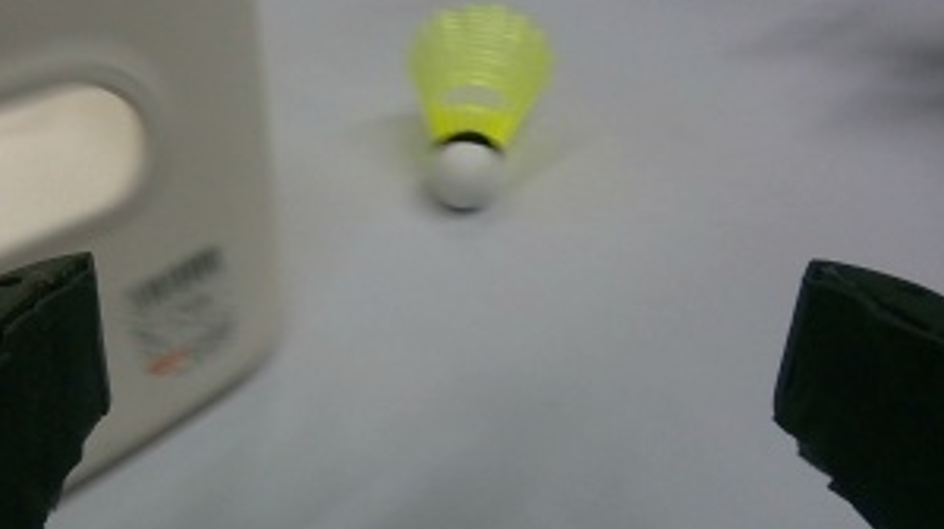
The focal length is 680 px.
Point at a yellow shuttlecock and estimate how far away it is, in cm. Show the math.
Location: (483, 58)
Edges: (412, 76), (521, 125)
Span in the image = sqrt((521 - 412)^2 + (125 - 76)^2) = 120 px
Physical span ≈ 5.1 cm
Depth = focal length * physical span / span in the image = 680 * 5.1 / 120 = 28.9 cm
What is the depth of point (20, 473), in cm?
7.2
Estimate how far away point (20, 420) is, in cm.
7.2
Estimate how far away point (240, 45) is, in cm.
14.6
